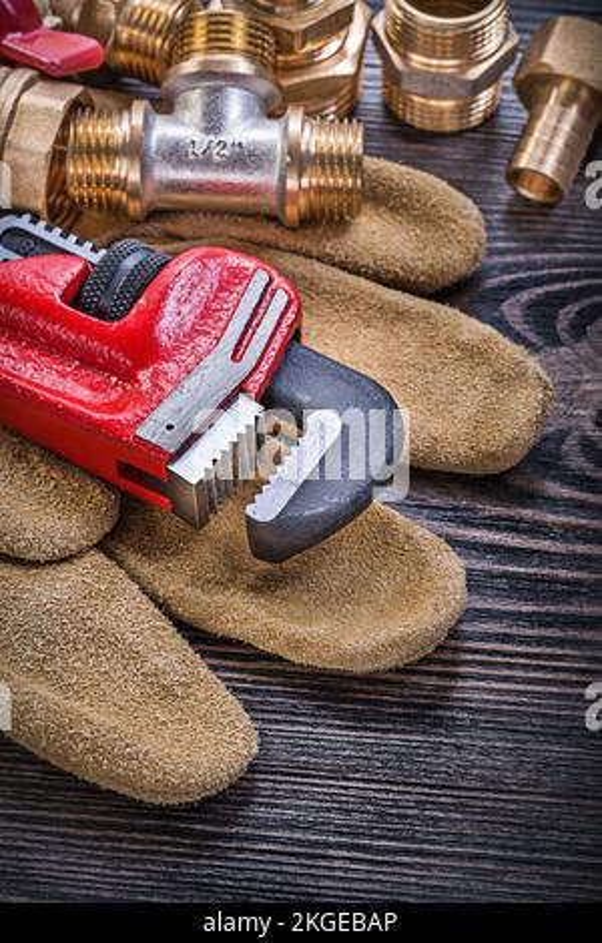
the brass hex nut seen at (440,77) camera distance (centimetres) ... 46.3
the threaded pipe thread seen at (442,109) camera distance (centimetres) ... 47.1
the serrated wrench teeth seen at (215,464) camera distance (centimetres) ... 39.7
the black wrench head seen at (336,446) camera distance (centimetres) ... 40.1
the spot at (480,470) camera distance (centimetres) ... 42.1
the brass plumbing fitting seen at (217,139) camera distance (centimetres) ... 44.1
